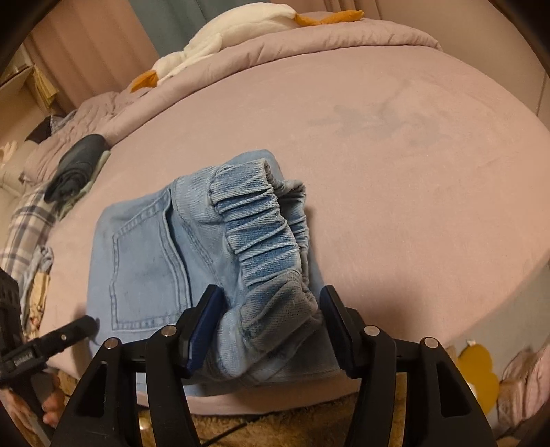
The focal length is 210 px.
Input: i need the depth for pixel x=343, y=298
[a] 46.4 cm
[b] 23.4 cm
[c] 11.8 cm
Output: c
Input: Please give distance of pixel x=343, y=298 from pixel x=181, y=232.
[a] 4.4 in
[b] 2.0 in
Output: a
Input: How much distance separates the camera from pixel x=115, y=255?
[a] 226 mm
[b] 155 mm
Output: b
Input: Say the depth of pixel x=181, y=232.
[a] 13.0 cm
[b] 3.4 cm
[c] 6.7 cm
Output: a
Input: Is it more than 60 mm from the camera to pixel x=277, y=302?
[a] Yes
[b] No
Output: a
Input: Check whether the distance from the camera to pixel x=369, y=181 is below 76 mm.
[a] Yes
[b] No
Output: b
